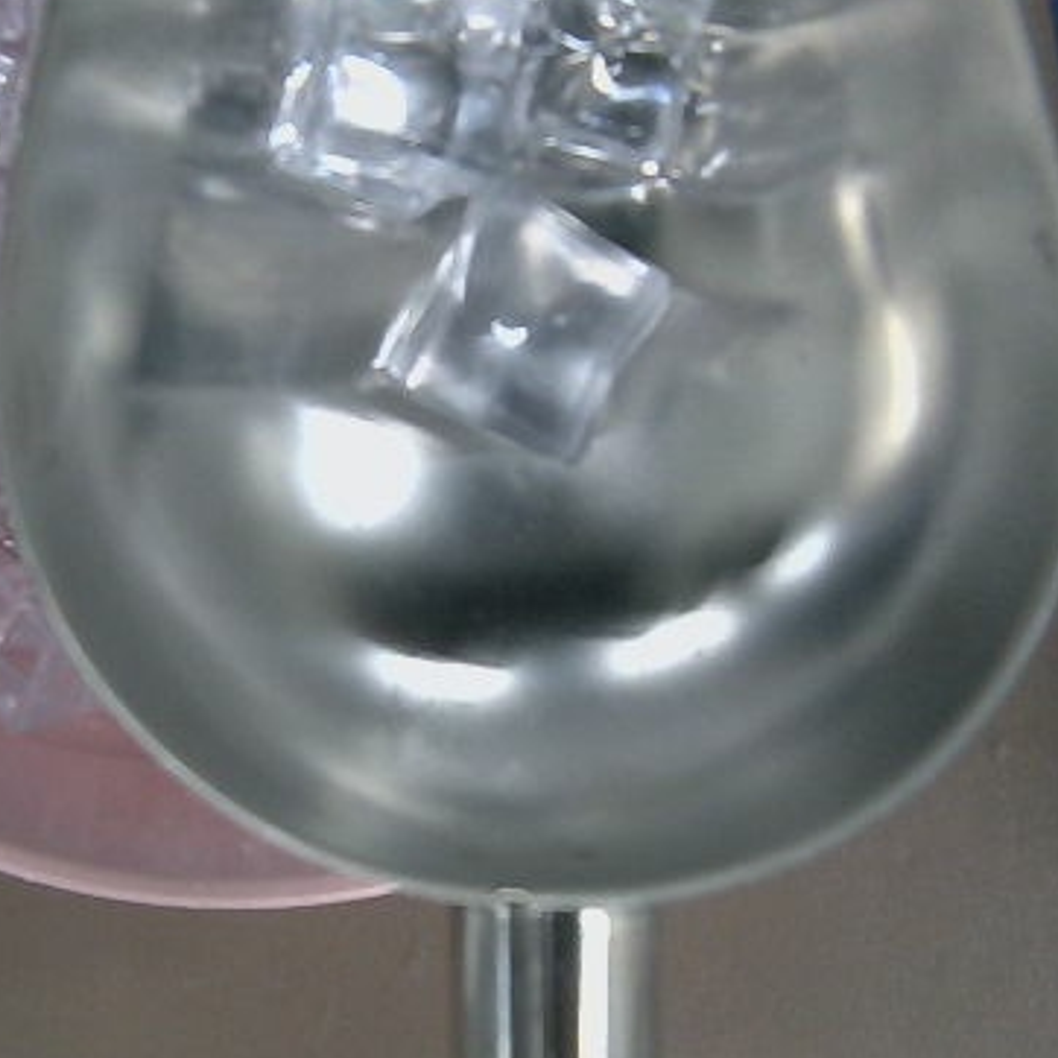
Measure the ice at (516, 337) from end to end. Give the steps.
Physical span ≈ 2.3 cm
Endpoints: (465, 426), (581, 227)
Span in pixels = sqrt((581 - 465)^2 + (426 - 227)^2) = 230 px
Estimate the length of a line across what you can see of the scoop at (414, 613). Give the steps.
Physical span ≈ 8.5 cm
Endpoints: (59, 613), (1044, 613)
Span in pixels = 1044 - 59 = 985 px
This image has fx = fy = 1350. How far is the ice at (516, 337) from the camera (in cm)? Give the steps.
Distance from the camera = focal length * physical span / span in pixels = 1350 * 2.3 / 230 = 13.5 cm
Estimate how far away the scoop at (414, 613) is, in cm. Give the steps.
Distance from the camera = focal length * physical span / span in pixels = 1350 * 8.5 / 985 = 11.6 cm
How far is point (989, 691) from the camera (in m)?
0.12
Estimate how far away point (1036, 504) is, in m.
0.12
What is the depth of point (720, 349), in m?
0.13
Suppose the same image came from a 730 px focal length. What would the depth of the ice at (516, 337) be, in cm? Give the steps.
Distance from the camera = focal length * physical span / span in pixels = 730 * 2.3 / 230 = 7.3 cm
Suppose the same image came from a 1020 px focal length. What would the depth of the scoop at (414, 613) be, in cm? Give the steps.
Distance from the camera = focal length * physical span / span in pixels = 1020 * 8.5 / 985 = 8.8 cm
